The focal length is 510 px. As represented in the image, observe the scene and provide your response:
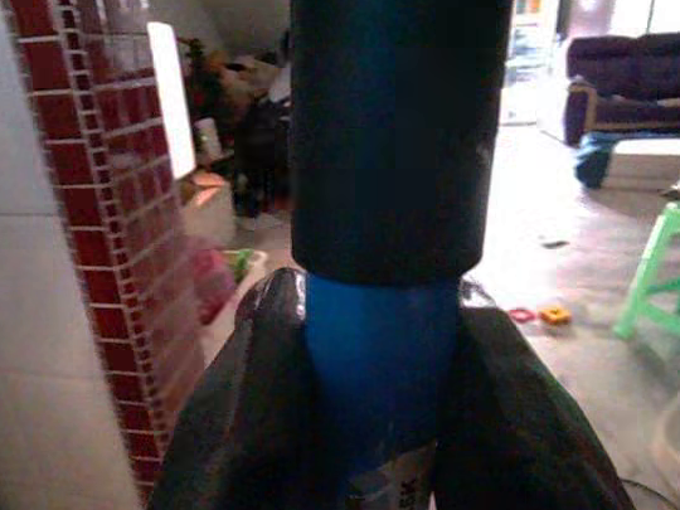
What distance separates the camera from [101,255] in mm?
560

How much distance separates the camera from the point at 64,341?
645mm

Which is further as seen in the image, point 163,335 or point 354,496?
point 163,335

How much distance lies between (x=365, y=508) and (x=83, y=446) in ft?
2.613

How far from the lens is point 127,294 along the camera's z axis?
581 mm

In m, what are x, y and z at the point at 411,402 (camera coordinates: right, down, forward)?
(0.009, 0.020, 0.069)

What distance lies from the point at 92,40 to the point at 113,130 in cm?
8.9

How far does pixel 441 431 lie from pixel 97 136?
53.8 centimetres

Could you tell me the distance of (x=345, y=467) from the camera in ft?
0.236

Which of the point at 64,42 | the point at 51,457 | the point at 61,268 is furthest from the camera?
the point at 51,457

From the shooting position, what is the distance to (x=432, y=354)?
0.067 metres

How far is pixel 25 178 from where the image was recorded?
1.815 ft

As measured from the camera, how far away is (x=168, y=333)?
67.1 centimetres

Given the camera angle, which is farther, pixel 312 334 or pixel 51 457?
pixel 51 457

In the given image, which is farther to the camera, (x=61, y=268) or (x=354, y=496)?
(x=61, y=268)

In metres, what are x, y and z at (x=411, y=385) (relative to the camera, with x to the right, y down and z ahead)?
(0.009, 0.017, 0.068)

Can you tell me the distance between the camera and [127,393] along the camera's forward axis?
2.093 ft

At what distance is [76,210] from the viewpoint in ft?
1.789

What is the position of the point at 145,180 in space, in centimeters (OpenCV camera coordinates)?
(-23.6, -9.0, 61.0)

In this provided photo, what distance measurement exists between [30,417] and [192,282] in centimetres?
30.9

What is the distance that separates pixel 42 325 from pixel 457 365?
0.699 metres

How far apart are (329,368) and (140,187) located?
590 mm

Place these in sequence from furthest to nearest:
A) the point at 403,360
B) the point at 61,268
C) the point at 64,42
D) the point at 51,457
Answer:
the point at 51,457, the point at 61,268, the point at 64,42, the point at 403,360
